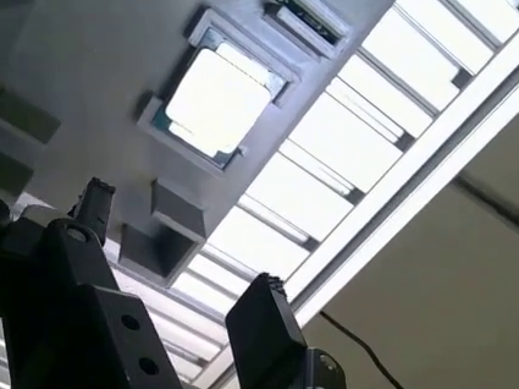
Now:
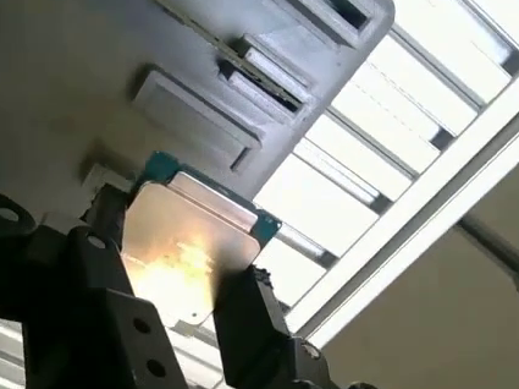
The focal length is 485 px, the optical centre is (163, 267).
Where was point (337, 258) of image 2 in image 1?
[363, 195]
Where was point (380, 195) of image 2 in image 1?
[404, 132]
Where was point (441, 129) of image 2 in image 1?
[461, 69]
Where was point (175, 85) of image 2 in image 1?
[226, 23]
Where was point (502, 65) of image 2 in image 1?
[517, 7]
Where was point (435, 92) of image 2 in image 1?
[455, 33]
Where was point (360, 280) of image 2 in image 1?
[384, 216]
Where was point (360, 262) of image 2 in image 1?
[384, 198]
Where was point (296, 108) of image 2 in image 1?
[335, 41]
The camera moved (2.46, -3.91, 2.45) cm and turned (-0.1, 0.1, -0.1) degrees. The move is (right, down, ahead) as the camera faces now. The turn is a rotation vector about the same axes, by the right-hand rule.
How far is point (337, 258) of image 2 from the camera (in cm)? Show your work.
In image 1: (363, 195)
Lens distortion: small
Without the rotation = (363, 195) rotated by (0.1, -0.1, 0.1) degrees = (362, 195)
Parallax in y = 195 − 258 = -63 px
Pixels from centre = 195 − 267 = -72 px
Depth = (focal length × move down − pixels from centre × move ahead) / parallax = (485 × (-3.91) − (-72) × 2.45) / (-63) = (-1896.35 − (-176.4)) / (-63) = -1719.95 / (-63) = 27.3 cm
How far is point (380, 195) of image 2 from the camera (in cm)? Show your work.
In image 1: (404, 132)
Lens distortion: small
Without the rotation = (404, 132) rotated by (0.1, -0.1, 0.1) degrees = (403, 132)
Parallax in y = 132 − 195 = -63 px
Pixels from centre = 132 − 267 = -135 px
Depth = (focal length × move down − pixels from centre × move ahead) / parallax = (485 × (-3.91) − (-135) × 2.45) / (-63) = (-1896.35 − (-330.75)) / (-63) = -1565.6 / (-63) = 24.9 cm
